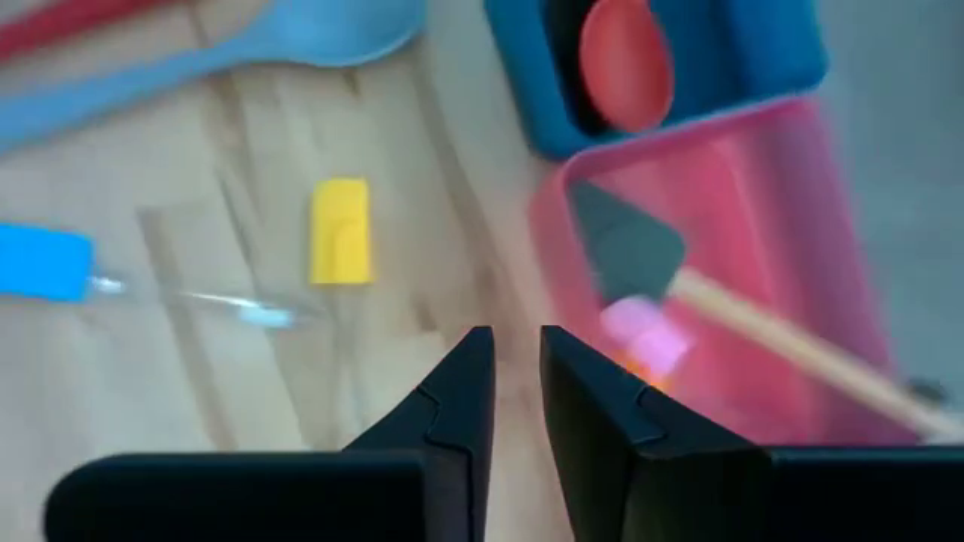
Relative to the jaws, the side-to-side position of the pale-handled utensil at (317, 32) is 9.9 centimeters to the left.
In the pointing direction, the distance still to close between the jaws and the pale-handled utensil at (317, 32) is 19.7 centimeters.
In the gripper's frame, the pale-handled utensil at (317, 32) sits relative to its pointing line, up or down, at 8.2 centimeters up.
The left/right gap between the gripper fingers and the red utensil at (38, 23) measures 21.9 centimeters to the left.
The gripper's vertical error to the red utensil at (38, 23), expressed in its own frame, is 8.3 centimeters up.
